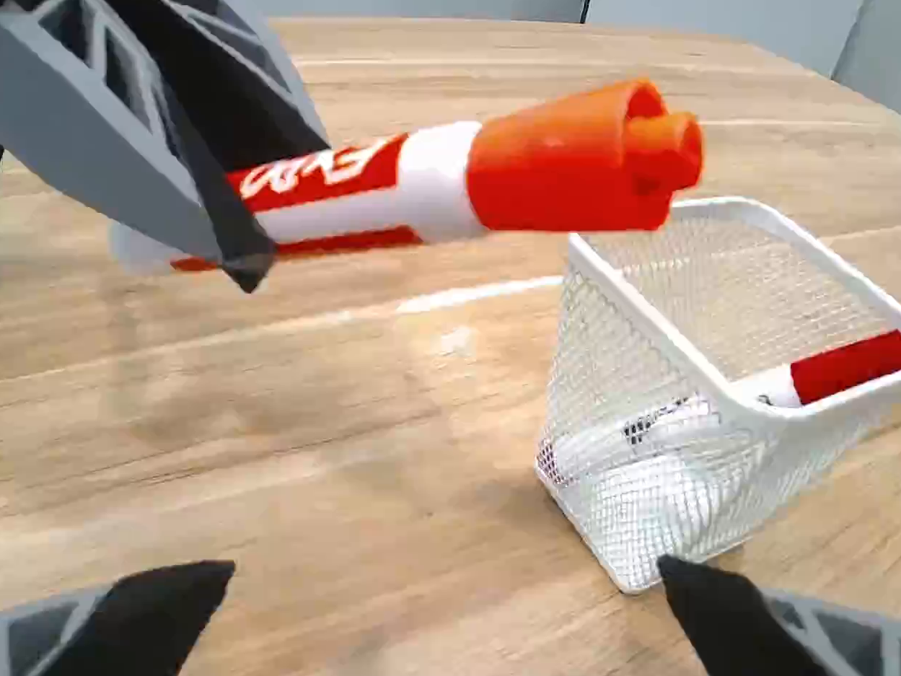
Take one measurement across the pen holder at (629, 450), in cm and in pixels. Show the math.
Real size ≈ 13.3 cm
Edge pixels: (543, 482), (826, 247)
Apparent size = √((826 − 543)² + (482 − 247)²) = 368 px
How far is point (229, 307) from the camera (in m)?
0.339
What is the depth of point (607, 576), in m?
0.256
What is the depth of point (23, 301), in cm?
31.8
